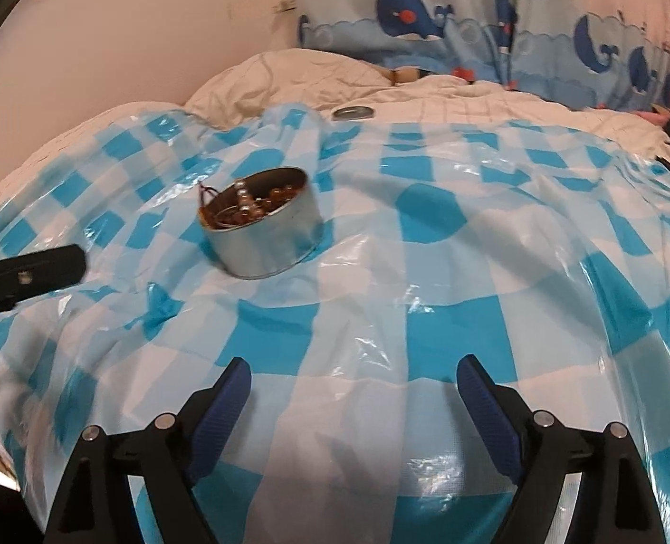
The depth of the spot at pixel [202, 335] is 17.2 cm.
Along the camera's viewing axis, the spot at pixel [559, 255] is 12.5 cm out.
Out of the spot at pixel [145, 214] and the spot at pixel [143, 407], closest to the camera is the spot at pixel [143, 407].
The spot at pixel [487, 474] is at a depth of 8.0 cm.
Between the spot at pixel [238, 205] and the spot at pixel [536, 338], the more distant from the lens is the spot at pixel [238, 205].
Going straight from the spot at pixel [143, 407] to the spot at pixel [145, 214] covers 25.7 cm.
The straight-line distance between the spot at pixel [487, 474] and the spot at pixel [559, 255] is 11.7 cm.
